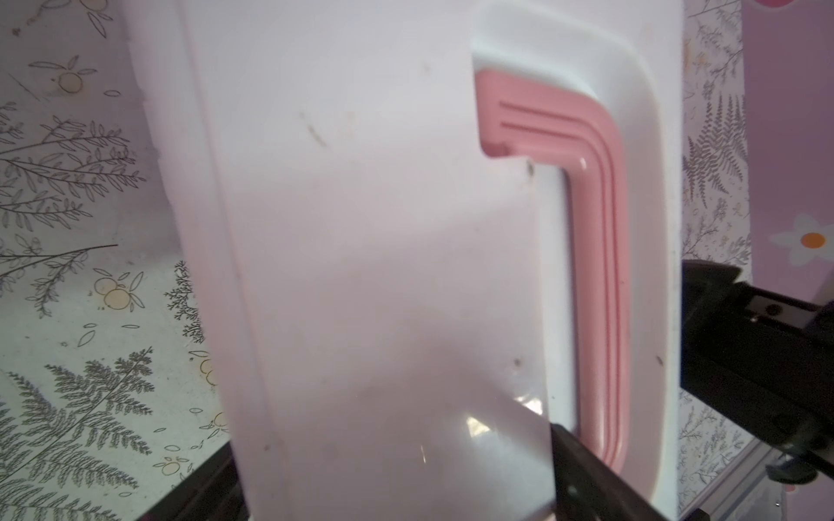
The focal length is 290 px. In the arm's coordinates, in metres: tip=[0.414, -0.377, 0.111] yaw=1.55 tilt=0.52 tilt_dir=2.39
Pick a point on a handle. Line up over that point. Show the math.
Handle: pixel (600, 270)
Spot straight below the gripper: (346, 341)
Offset right in the picture ~ 0.057 m
Offset up in the picture ~ 0.051 m
Picture right, in the arm's axes = (cos(yaw), sin(yaw)) = (cos(1.55), sin(1.55)) = (0.021, 1.000)
Picture up, in the arm's axes = (-sin(yaw), cos(yaw)) = (-1.000, 0.021)
Move = offset right * picture right + offset up * picture up = 0.057 * (0.021, 1.000) + 0.051 * (-1.000, 0.021) = (-0.050, 0.058) m
Goal = tip + move = (0.414, -0.377) + (-0.050, 0.058) = (0.364, -0.319) m
Length of the move = sqrt((-0.050)**2 + 0.058**2) = 0.077 m
Lined up to begin with (within 0.02 m)? 0.077 >= 0.02, so no
